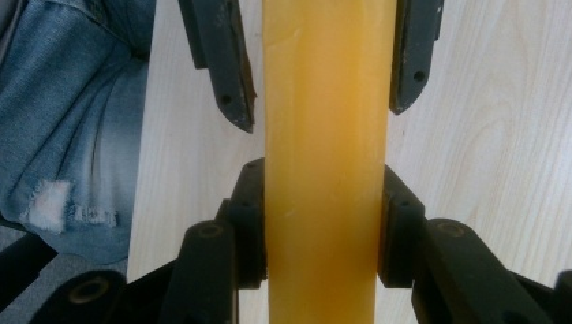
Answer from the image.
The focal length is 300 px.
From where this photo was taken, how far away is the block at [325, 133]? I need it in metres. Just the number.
0.06
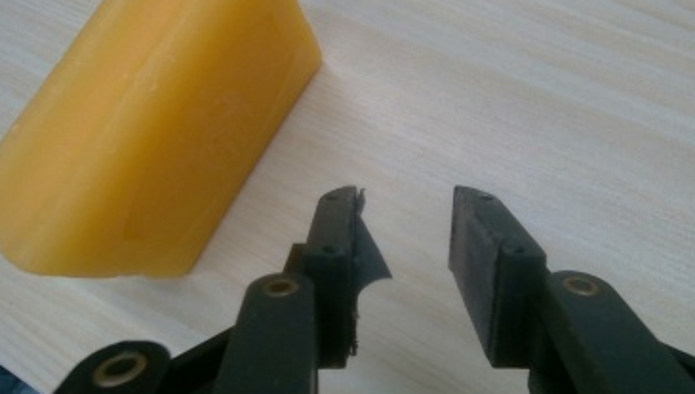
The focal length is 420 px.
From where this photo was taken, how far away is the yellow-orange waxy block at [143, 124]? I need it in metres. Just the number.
0.11
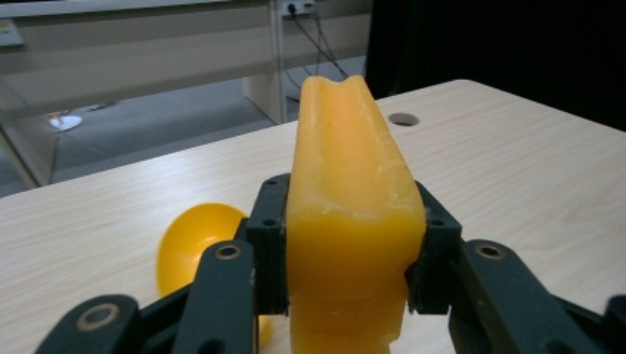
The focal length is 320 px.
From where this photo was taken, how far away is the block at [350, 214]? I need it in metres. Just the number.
0.07
